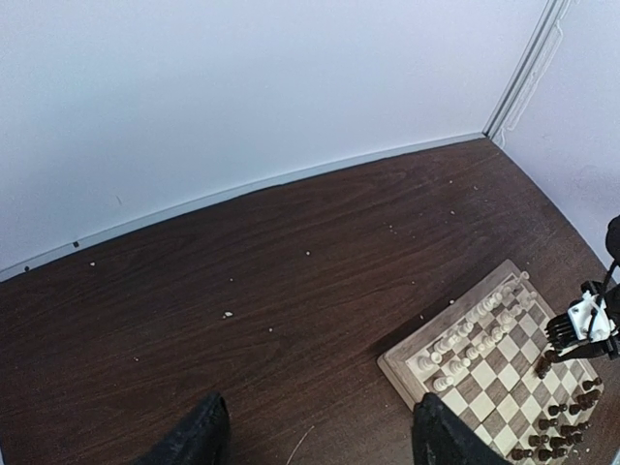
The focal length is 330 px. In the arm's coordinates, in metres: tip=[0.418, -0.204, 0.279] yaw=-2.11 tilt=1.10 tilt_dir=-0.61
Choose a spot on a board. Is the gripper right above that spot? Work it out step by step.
Board: pixel (498, 396)
Where the gripper would land: (285, 447)
Error right in the picture ≈ 0.260 m
Error up in the picture ≈ 0.045 m
Picture right, in the arm's axes = (cos(yaw), sin(yaw)) = (cos(-2.11), sin(-2.11)) = (-0.513, -0.858)
Picture up, in the arm's axes = (-sin(yaw), cos(yaw)) = (0.858, -0.513)
Move = error right × picture right + error up × picture up = 0.260 × (-0.513, -0.858) + 0.045 × (0.858, -0.513) = (-0.095, -0.246) m
Target = tip + move = (0.418, -0.204) + (-0.095, -0.246) = (0.323, -0.450) m
Distance to move = √((-0.095)² + (-0.246)²) = 0.264 m
Lined up (within 0.02 m)? 0.264 ≥ 0.02, so no
